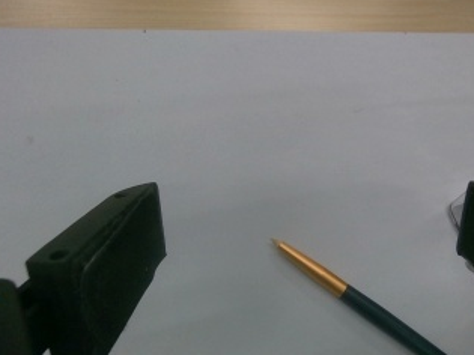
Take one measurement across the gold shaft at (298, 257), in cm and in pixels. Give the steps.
True span ≈ 3.9 cm
Endpoints: (273, 239), (343, 291)
Span in pixels = sqrt((343 - 273)^2 + (291 - 239)^2) = 87 px
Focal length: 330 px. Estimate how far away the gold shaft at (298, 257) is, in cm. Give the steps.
Depth = focal length * true span / span in pixels = 330 * 3.9 / 87 = 14.8 cm
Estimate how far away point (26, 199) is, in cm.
15.3
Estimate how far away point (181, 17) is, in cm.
27.4
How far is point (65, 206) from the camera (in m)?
0.154
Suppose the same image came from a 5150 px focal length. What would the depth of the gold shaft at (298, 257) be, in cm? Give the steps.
Depth = focal length * true span / span in pixels = 5150 * 3.9 / 87 = 230.9 cm
